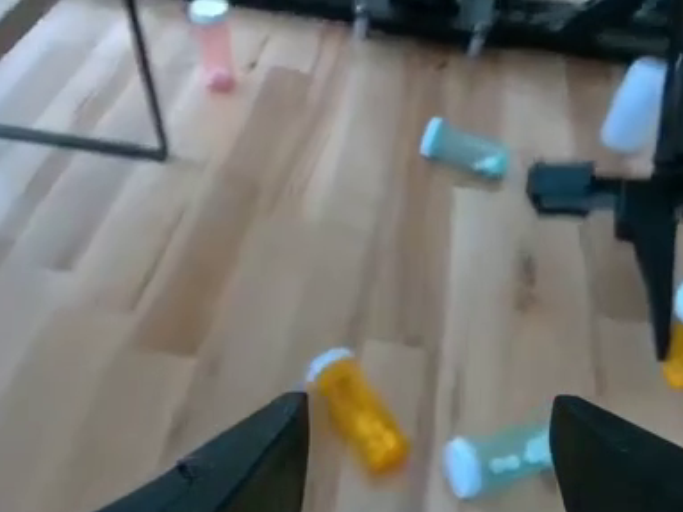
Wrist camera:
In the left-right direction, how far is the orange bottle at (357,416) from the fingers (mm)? Left 27 mm
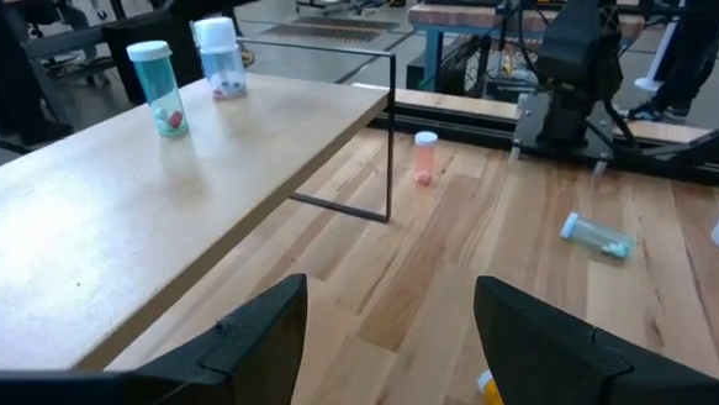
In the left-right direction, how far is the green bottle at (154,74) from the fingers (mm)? Left 157 mm
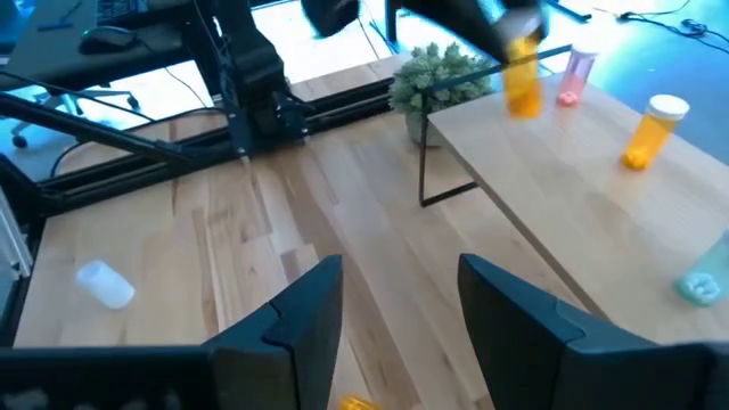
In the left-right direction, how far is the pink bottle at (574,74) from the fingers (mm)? Right 200 mm
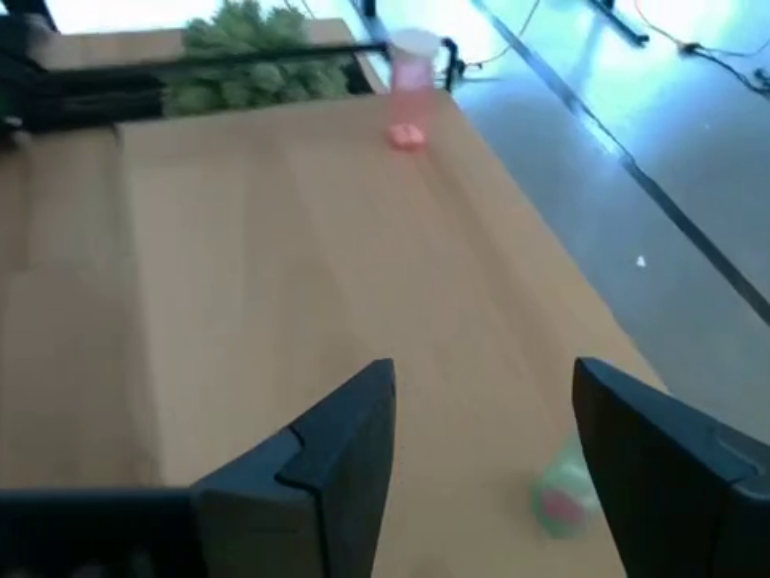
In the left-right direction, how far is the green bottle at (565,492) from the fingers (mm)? Right 33 mm
